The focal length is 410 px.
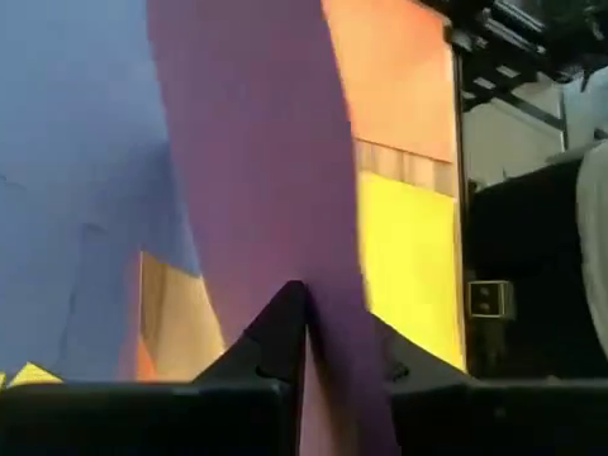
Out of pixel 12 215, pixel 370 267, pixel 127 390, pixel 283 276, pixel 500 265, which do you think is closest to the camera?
pixel 127 390

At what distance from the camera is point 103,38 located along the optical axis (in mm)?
341

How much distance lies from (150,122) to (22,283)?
0.545 ft

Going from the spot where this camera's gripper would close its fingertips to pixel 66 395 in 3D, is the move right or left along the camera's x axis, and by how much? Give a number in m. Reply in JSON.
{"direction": "left", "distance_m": 0.022}

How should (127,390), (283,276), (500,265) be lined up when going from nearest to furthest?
1. (127,390)
2. (283,276)
3. (500,265)

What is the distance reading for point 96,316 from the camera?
302mm

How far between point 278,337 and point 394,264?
16.76 inches

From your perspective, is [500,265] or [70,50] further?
[500,265]

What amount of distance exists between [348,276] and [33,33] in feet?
1.18

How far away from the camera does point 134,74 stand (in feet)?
1.15

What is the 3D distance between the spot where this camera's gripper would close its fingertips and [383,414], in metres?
0.06

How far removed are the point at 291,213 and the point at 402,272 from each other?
0.41 metres

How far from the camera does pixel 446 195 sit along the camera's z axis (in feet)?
1.83

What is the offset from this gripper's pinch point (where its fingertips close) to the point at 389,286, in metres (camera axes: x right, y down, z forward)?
(0.094, 0.047, 0.364)

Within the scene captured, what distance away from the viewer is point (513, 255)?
54.6 cm

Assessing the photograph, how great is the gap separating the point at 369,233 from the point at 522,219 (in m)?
0.22

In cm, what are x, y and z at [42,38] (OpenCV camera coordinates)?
(-21.0, -15.3, 31.3)

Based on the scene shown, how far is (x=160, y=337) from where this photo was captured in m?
0.33

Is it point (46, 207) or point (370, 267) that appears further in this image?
point (370, 267)

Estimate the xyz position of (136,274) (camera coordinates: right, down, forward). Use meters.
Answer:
(-0.137, 0.038, 0.324)

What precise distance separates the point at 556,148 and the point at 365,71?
2308 millimetres

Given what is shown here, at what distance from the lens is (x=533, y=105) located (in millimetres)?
2340

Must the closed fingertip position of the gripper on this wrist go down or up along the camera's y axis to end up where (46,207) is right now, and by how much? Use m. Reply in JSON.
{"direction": "up", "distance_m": 0.036}

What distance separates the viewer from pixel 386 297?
469 mm

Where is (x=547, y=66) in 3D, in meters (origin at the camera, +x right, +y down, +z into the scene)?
(0.431, -0.287, 0.759)

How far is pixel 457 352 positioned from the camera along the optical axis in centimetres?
51.7
